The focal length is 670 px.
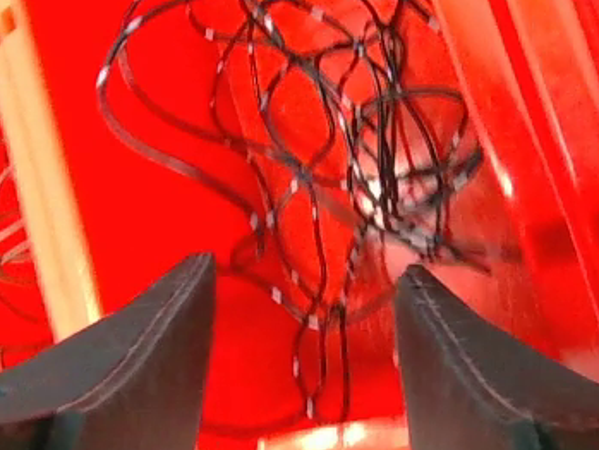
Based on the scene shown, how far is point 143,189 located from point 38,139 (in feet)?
0.097

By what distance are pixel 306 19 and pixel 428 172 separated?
0.059 metres

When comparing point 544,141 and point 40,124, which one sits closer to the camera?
point 544,141

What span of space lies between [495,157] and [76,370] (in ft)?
0.227

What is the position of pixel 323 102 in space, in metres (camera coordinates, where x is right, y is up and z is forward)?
(0.007, 0.037, 0.201)

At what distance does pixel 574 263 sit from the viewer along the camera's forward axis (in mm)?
103

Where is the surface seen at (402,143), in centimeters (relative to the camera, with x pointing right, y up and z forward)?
(3.0, 2.3, 19.1)

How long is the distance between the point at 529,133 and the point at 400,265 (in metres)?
0.097

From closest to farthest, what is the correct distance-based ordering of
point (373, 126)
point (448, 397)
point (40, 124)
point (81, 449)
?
point (81, 449)
point (448, 397)
point (40, 124)
point (373, 126)

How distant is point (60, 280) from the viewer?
0.545 feet

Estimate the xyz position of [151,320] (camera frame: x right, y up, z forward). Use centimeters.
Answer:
(-2.3, -1.5, 10.5)

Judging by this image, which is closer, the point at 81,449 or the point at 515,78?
the point at 81,449

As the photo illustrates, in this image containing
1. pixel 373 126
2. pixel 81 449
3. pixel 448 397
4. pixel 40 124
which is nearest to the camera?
pixel 81 449

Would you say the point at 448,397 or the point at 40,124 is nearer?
the point at 448,397

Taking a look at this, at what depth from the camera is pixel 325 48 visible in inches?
7.82

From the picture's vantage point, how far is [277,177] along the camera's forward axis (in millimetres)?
213

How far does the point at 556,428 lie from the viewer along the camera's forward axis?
0.054 metres

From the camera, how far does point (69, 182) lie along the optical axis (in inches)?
6.42

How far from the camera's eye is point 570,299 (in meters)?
0.104

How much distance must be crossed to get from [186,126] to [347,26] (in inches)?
2.19

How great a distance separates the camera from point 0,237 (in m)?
0.249

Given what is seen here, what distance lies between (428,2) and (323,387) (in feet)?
0.392

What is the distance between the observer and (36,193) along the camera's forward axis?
16.8cm
